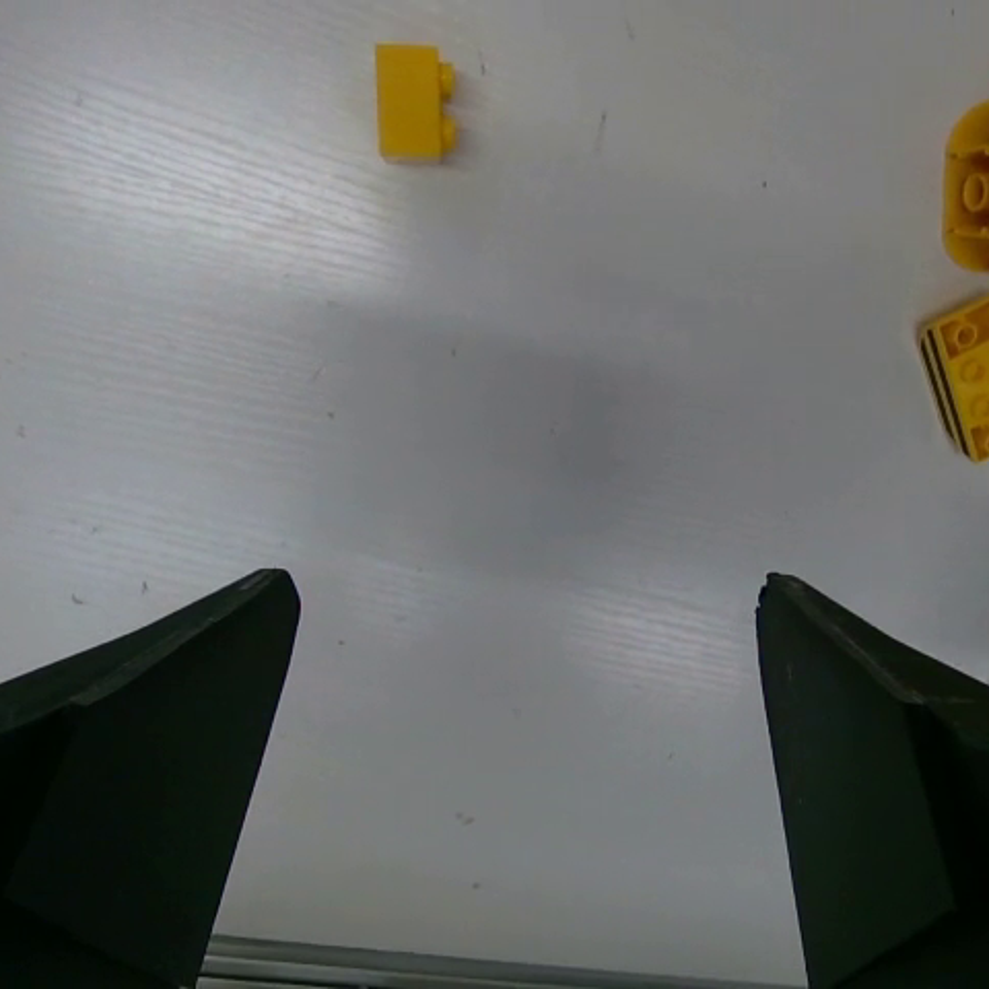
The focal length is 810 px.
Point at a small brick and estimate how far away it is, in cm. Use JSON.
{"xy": [415, 99], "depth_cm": 24.7}
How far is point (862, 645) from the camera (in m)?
0.104
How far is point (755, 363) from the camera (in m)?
0.320
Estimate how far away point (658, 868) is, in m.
0.396
